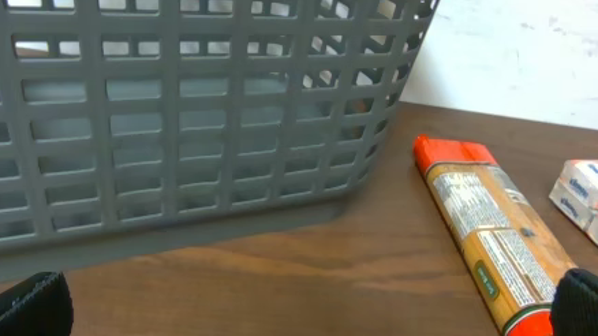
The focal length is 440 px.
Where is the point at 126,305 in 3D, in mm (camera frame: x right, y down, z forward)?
(-109, 87, 289)

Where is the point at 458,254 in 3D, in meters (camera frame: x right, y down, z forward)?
(0.133, 0.072, 0.368)

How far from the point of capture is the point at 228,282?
1.033 feet

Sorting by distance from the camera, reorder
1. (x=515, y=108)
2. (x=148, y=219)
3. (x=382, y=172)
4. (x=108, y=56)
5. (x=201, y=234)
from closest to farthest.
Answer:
(x=108, y=56) < (x=148, y=219) < (x=201, y=234) < (x=382, y=172) < (x=515, y=108)

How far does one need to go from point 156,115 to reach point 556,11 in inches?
21.05

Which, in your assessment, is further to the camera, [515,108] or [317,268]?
[515,108]

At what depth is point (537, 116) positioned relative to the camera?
0.63 meters

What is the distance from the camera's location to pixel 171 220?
0.30 meters

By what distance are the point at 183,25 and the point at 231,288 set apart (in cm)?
18.1

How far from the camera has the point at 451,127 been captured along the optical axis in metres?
0.57

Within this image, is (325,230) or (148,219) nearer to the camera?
(148,219)

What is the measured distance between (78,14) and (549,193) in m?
0.47

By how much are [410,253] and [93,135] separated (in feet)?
0.82

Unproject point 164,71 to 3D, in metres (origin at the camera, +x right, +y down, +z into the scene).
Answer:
(-0.068, -0.049, 0.225)

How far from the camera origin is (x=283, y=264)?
33.5 cm

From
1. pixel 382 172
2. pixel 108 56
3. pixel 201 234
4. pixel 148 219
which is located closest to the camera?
pixel 108 56

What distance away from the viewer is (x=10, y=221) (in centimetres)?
25.8

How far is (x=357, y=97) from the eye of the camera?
0.950ft

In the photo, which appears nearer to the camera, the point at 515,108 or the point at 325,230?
the point at 325,230

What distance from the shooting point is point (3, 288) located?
0.29 meters

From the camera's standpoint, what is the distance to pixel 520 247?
33.2 centimetres

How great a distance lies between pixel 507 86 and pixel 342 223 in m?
0.38

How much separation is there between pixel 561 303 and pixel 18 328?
0.341 feet
